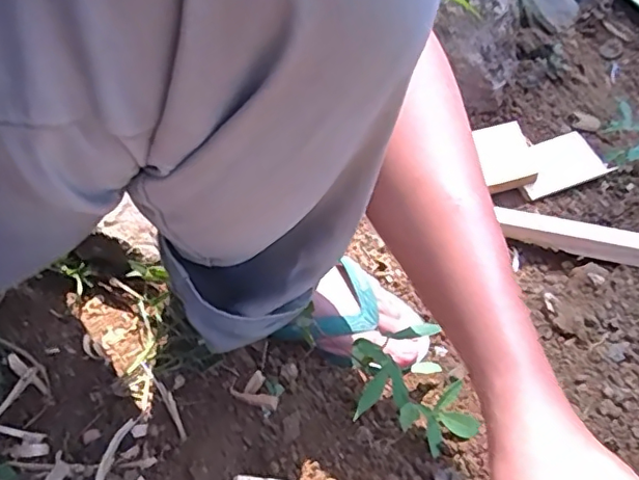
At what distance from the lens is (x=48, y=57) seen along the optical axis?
15.0 cm

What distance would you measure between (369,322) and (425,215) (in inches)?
8.72

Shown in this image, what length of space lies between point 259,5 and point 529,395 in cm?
23.2

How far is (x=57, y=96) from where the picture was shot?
15.8 centimetres

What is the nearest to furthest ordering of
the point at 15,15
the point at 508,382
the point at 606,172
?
the point at 15,15 → the point at 508,382 → the point at 606,172

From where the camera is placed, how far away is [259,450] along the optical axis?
472 mm

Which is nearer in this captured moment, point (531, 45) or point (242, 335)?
point (242, 335)

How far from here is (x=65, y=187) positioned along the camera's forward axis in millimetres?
193

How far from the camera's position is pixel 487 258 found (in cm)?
32.0

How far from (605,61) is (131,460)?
2.988ft

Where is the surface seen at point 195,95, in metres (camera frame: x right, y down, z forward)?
(-0.032, -0.038, 0.162)

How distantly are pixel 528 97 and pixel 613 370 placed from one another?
449 millimetres

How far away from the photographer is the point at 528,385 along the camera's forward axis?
0.29 meters

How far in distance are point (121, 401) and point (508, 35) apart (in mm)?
572

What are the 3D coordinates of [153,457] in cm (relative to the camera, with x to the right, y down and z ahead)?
(-13.1, 17.4, 47.4)

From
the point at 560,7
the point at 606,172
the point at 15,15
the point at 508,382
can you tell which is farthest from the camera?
the point at 560,7

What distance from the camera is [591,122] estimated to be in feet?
2.56

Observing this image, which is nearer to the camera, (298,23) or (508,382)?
(298,23)

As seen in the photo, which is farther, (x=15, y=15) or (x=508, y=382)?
(x=508, y=382)

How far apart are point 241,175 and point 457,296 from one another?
0.17 meters

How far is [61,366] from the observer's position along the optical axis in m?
0.53

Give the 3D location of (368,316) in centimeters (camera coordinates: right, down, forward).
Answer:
(4.7, 7.0, 53.3)

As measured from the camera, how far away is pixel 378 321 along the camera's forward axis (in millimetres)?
535
